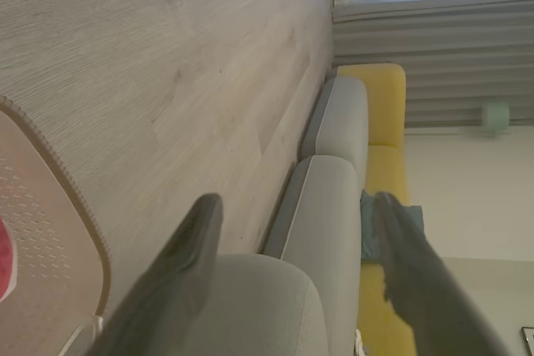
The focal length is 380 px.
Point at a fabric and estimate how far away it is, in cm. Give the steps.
Location: (383, 76)
Edges: (371, 64), (371, 144)
Apparent size = 144 - 64 = 80 px
Physical size ~ 67.4 cm
Distance = focal length * physical size / apparent size = 380 * 67.4 / 80 = 320.2 cm
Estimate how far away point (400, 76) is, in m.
3.044
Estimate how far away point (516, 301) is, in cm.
234.0
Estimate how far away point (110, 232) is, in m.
0.666
